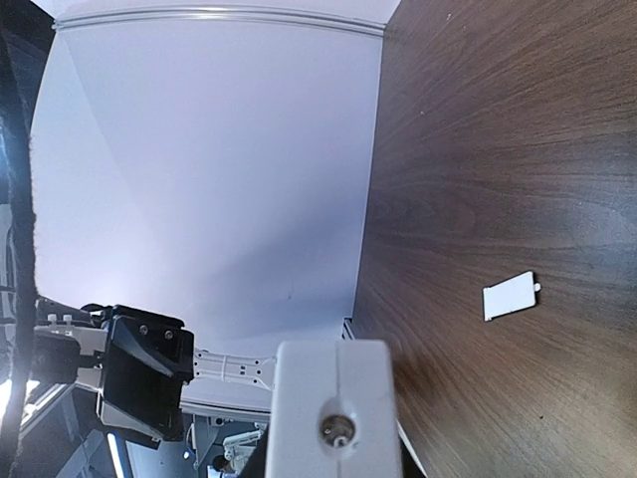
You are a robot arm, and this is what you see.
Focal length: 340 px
(1) Find the distance between pixel (96, 229) and the camera.
Solution: The depth is 28.7 inches.
(2) Looking at this photo, what's the depth of pixel (147, 254)?
Solution: Maybe 29.4 inches.
(3) Answer this for the image: pixel (108, 24) closer to the camera than pixel (567, 174)? Write 1 for yes and 0 for no.
Solution: 0
(4) Distance of pixel (420, 118) from camera < 30 inches? Write 1 for yes and 0 for no.
Solution: 1
